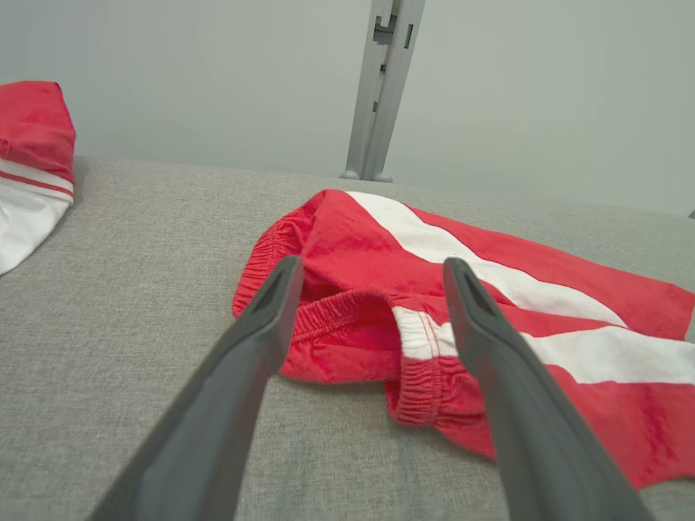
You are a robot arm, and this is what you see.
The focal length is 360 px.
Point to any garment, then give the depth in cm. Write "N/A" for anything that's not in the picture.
(531, 301), 21.2 cm

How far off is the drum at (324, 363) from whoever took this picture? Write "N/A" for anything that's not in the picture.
N/A

